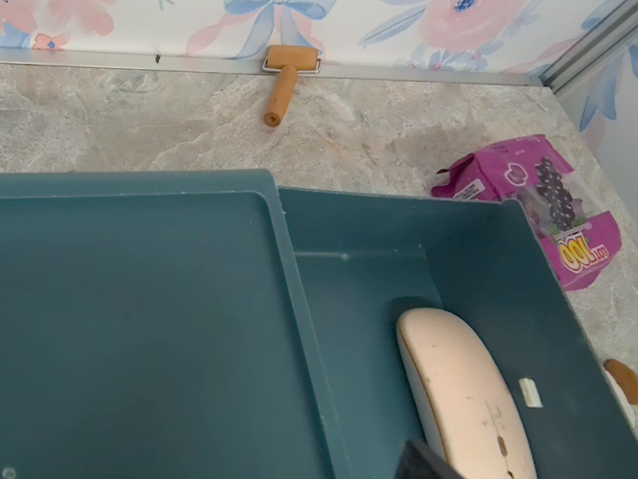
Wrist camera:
Query: Which is at a greater distance from the camera, the surface at [354, 406] or the surface at [53, 61]?
Result: the surface at [53, 61]
Query: Where along the depth axis is the surface at [459, 385], counting from the camera?
Result: around 10.2 in
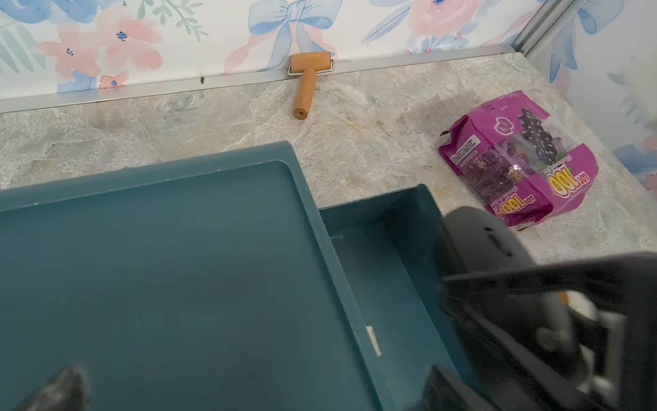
Query: Which is at a greater distance from the camera, the surface at [406, 145] or the surface at [108, 159]?
Result: the surface at [406, 145]
Query: Where along the depth axis is the surface at [525, 112], counting from the camera?
Result: around 20.7 in
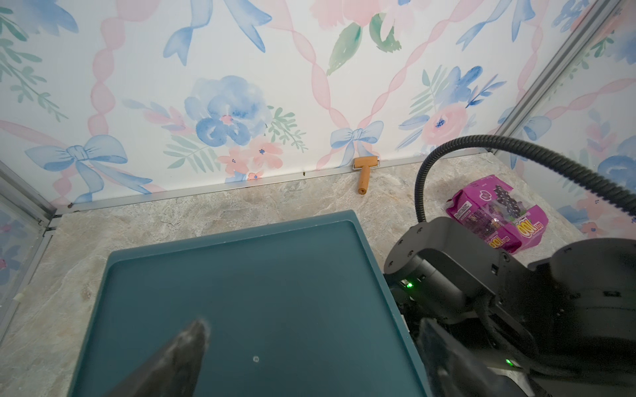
Query: Which is at a greater distance from the camera, the surface at [459, 43] or the surface at [300, 295]?
Result: the surface at [459, 43]
Query: Where along the depth axis is the surface at [360, 293], counting from the camera?
Result: around 6.6 in
